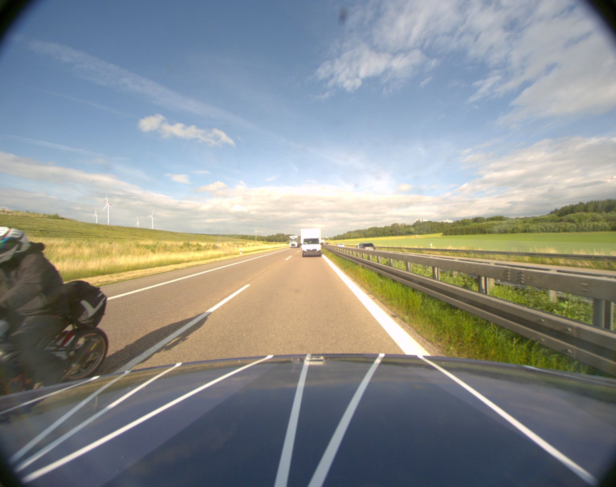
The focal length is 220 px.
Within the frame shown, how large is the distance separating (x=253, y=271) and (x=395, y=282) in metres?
9.06

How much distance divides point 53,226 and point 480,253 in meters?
70.5

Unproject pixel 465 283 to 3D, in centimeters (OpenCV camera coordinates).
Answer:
(248, 59, 342)

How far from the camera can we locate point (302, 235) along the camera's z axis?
24.9 meters

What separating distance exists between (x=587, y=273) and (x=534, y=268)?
2083 millimetres

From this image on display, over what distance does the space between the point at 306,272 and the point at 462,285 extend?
28.3ft

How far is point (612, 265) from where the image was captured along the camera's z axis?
11.7 meters

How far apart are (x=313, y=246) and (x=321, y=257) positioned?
144 cm

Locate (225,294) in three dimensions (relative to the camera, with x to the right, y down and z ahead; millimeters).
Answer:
(-2798, 1628, 7208)

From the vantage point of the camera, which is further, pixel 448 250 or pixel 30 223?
pixel 30 223

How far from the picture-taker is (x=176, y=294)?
7586 mm

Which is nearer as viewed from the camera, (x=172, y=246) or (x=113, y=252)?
(x=113, y=252)

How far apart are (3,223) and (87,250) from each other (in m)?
27.6

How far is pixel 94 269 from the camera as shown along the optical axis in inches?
521

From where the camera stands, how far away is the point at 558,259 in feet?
46.6

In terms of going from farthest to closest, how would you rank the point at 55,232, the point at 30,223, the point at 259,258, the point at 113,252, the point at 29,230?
the point at 30,223 → the point at 55,232 → the point at 29,230 → the point at 113,252 → the point at 259,258

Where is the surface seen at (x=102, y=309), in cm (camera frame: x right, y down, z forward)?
(-242, 74, 254)

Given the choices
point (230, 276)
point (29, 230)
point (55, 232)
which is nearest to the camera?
point (230, 276)

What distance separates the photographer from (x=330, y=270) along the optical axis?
12637 mm

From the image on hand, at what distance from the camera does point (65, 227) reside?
4452 centimetres

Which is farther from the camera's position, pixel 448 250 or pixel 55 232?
pixel 55 232

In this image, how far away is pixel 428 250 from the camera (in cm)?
2993

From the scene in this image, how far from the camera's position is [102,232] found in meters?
48.7
